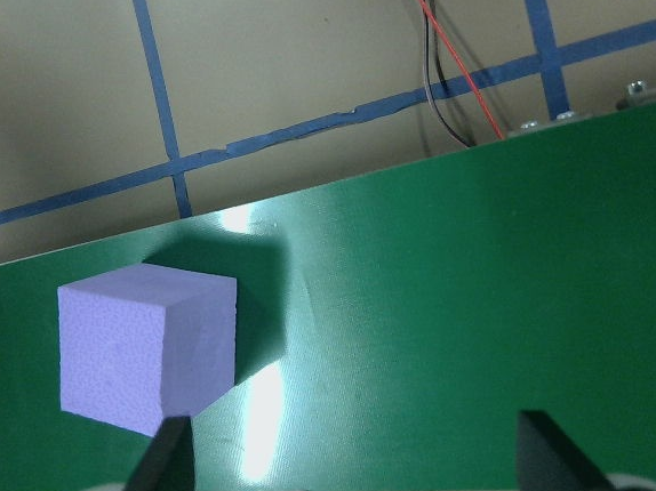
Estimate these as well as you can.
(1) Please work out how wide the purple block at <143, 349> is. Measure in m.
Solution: 0.084 metres
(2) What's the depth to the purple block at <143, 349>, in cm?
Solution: 23.1 centimetres
